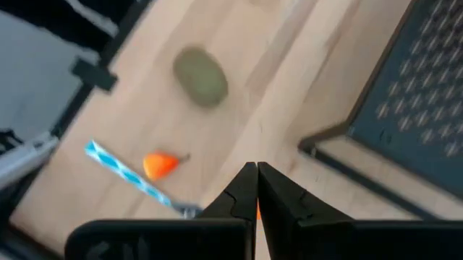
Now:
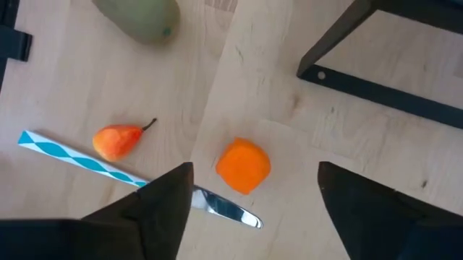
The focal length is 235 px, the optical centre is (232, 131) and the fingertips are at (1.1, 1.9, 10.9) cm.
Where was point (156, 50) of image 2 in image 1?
[203, 110]
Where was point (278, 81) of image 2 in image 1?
[283, 149]
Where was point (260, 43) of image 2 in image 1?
[275, 122]
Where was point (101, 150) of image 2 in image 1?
[148, 170]
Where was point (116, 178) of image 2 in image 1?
[148, 193]
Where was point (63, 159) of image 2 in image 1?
[112, 170]
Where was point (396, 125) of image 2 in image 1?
[359, 197]
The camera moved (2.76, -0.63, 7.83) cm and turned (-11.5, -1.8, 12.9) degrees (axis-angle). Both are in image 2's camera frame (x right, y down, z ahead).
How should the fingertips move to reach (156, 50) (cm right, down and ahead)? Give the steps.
Match in image 1: (203, 110)
Lens distortion: small
Corrected for the turn = (203, 110) rotated by (11.5, 1.8, -12.9) degrees = (200, 68)
Parallax in x = 200 - 156 = 44 px
Pixels from centre = 200 - 232 = -32 px
Depth = (focal length * move right - pixels from centre * move ahead) / parallax = (235 * 2.76 - (-32) * 7.83) / 44 = (648.6 - (-250.56)) / 44 = 899.16 / 44 = 20.4 cm
Right of the camera = (x - centre x) * depth / focal length = (156 - 232) * 20.4 / 235 = -6.6 cm
Down from the camera = (y - centre y) * depth / focal length = (50 - 131) * 20.4 / 235 = -7.0 cm
From the fingertips = (right, down, depth) - fingertips = (-6.6, -7.0, 20.4) - (1.1, 1.9, 10.9) = (-7.7, -8.9, 9.5) cm
Is that point where the fingertips would close? no
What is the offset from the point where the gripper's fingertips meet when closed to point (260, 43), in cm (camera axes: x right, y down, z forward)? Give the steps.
Match in image 1: (275, 122)
Lens distortion: small
Corrected for the turn = (275, 122) rotated by (11.5, 1.8, -12.9) degrees = (276, 63)
Parallax in y = 63 - 43 = 20 px
Pixels from centre = 63 - 131 = -68 px
Depth = (focal length * move down - pixels from centre * move ahead) / parallax = (235 * (-0.63) - (-68) * 7.83) / 20 = (-148.05 - (-532.44)) / 20 = 384.39 / 20 = 19.2 cm
Right of the camera = (x - centre x) * depth / focal length = (260 - 232) * 19.2 / 235 = 2.3 cm
Down from the camera = (y - centre y) * depth / focal length = (43 - 131) * 19.2 / 235 = -7.2 cm
From the fingertips = (right, down, depth) - fingertips = (2.3, -7.2, 19.2) - (1.1, 1.9, 10.9) = (1.2, -9.1, 8.3) cm
Is that point where the fingertips would close? no
